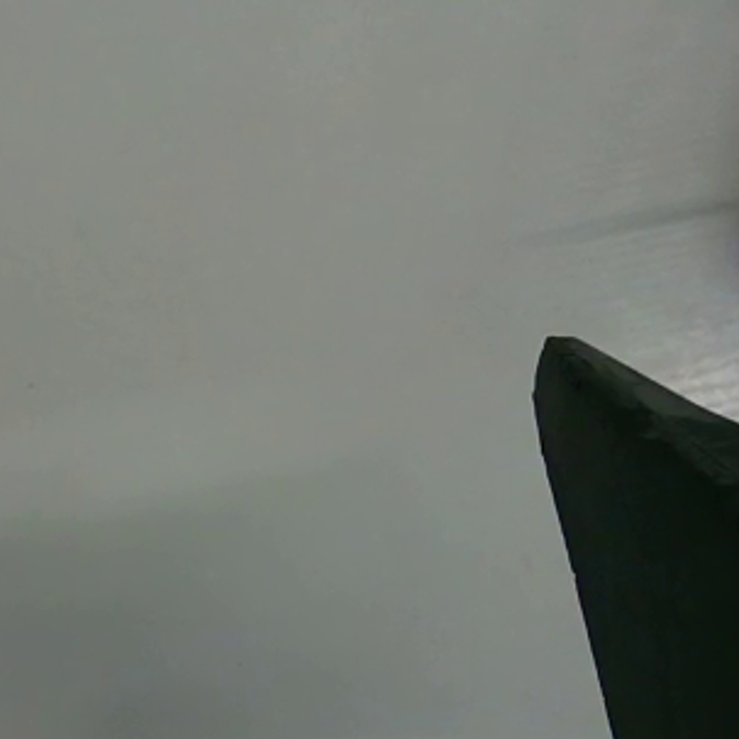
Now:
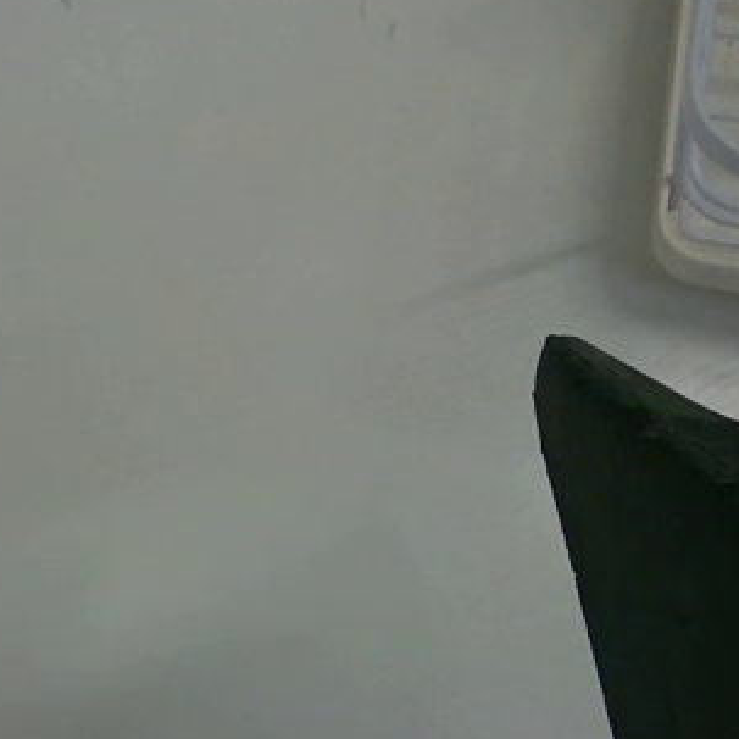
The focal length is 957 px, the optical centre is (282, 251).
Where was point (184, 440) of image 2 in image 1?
[272, 347]
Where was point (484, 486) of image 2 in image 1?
hidden
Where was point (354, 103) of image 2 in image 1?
[497, 15]
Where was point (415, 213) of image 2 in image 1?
[547, 143]
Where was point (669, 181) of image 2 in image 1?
out of view
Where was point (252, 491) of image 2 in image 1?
[337, 410]
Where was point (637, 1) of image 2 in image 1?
out of view
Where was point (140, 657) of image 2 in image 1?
[203, 557]
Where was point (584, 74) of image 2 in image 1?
out of view
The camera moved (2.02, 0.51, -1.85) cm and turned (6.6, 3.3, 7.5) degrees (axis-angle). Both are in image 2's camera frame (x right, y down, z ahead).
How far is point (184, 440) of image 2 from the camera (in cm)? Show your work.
Same point in image 1: (272, 347)
Lens distortion: small
Without the rotation = (272, 347) rotated by (-6.6, -3.3, -7.5) degrees = (236, 464)
Disparity in x = 236 - 184 = 52 px
Pixels from centre = 236 - 282 = -46 px
Depth = (focal length * move right - pixels from centre * move ahead) / disparity = (957 * 2.02 - (-46) * (-1.85)) / 52 = (1933.14 - 85.1) / 52 = 1848.04 / 52 = 35.5 cm
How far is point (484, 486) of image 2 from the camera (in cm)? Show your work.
Same point in image 1: hidden, so can't triangulate
Depth ≈ 32.6 cm
